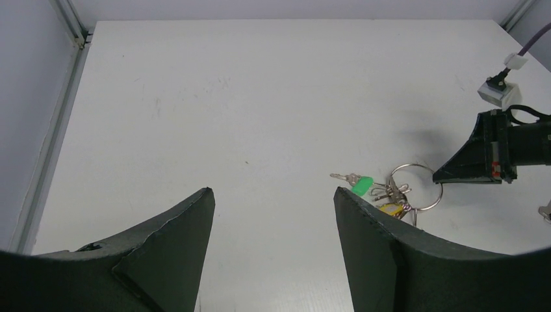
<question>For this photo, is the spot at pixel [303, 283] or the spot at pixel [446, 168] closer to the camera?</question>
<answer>the spot at pixel [303, 283]</answer>
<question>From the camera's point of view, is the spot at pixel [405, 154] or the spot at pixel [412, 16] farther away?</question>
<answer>the spot at pixel [412, 16]</answer>
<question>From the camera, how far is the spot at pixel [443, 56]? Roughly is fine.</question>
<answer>approximately 70 cm</answer>
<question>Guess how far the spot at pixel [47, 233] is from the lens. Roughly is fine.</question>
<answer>approximately 38 cm</answer>
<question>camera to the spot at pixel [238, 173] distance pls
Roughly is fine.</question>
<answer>approximately 46 cm</answer>
